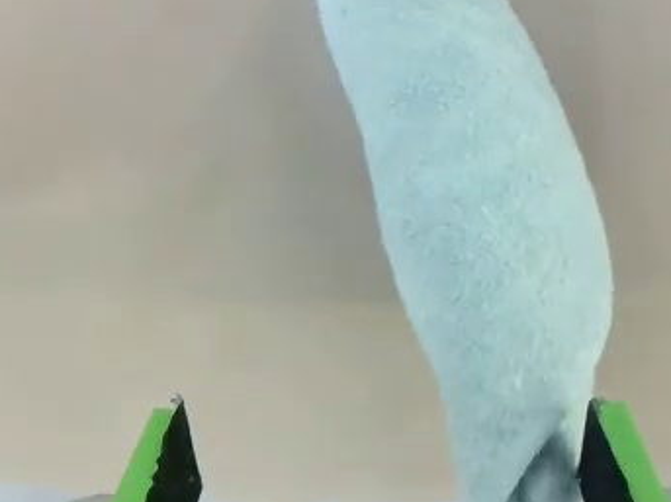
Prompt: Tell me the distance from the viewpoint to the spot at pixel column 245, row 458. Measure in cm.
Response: 39.1 centimetres

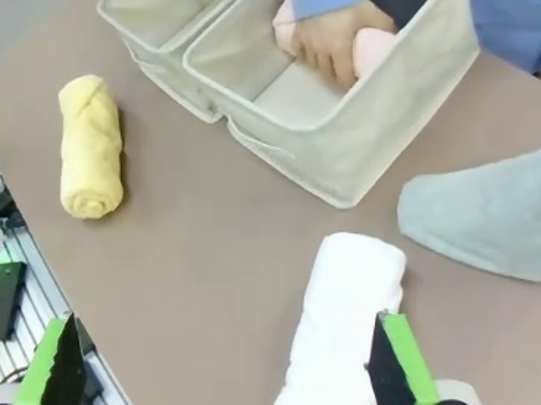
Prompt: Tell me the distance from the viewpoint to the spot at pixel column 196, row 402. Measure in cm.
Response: 54.4 centimetres

